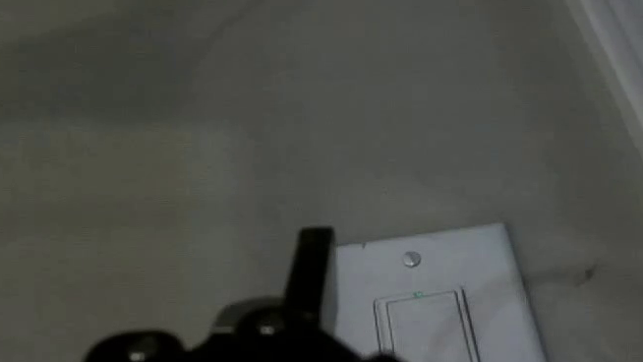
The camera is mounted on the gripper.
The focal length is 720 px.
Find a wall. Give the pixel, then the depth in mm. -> (13, 275), 297 mm
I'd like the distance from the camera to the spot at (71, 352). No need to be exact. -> About 273 mm
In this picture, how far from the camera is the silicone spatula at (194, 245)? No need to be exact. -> There isn't a silicone spatula in this view.
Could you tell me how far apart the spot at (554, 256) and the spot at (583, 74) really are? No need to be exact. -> About 108 mm
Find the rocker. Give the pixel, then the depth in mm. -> (438, 333), 250 mm
